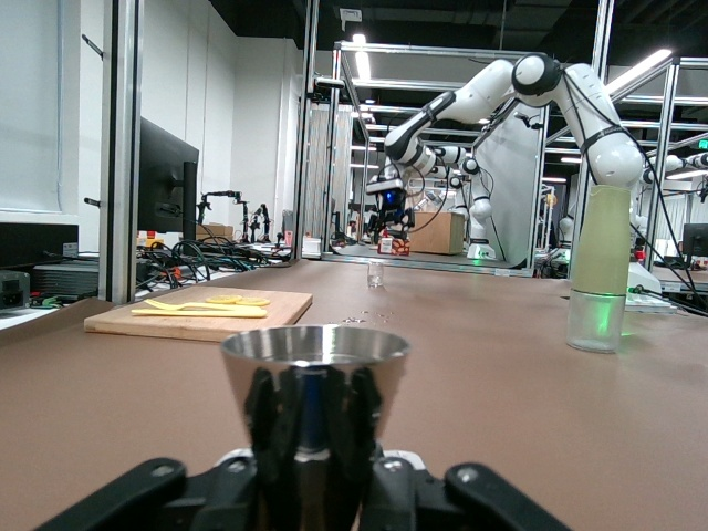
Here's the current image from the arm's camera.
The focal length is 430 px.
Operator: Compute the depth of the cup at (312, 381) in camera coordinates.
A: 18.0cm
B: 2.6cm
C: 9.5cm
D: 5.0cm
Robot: C
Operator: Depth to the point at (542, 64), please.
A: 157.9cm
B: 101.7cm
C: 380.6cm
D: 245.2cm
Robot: B
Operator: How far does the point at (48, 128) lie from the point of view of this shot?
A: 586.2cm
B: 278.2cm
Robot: B
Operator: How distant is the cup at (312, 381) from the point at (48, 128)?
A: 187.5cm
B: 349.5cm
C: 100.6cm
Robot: B
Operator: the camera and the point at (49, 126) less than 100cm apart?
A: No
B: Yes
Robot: A
